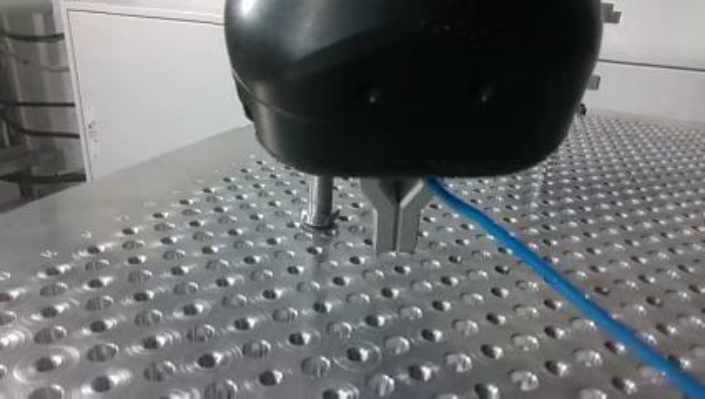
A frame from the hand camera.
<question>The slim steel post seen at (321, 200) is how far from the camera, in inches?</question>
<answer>9.5 inches.</answer>
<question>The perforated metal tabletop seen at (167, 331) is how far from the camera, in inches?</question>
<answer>6.4 inches.</answer>
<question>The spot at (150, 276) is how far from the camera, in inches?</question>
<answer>7.7 inches.</answer>
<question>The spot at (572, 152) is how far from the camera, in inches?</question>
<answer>16.5 inches.</answer>
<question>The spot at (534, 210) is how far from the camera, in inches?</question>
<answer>11.4 inches.</answer>
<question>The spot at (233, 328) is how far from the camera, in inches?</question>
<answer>6.6 inches.</answer>
